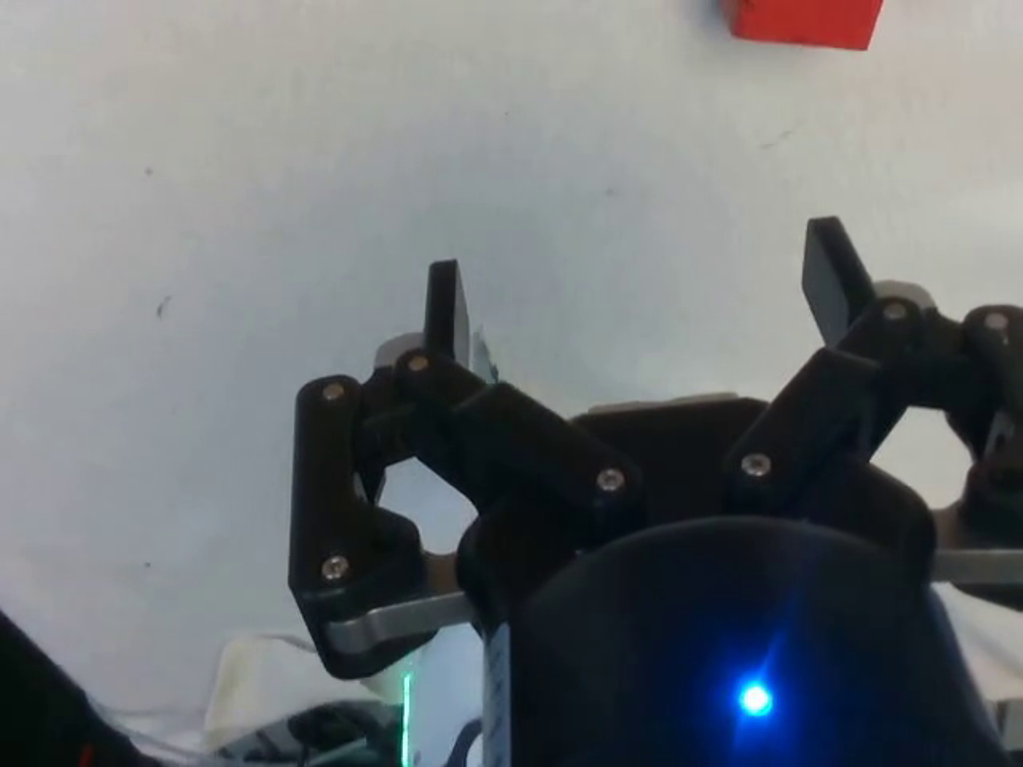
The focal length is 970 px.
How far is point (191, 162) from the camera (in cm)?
42.5
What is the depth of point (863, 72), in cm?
39.5
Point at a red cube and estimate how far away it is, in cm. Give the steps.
Pixel: (808, 27)
Edges: (731, 24), (875, 24)
Span in pixels = 875 - 731 = 144 px
Actual span: about 4.8 cm
Distance from the camera = focal length * actual span / span in pixels = 970 * 4.8 / 144 = 32.3 cm
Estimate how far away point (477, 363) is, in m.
0.500
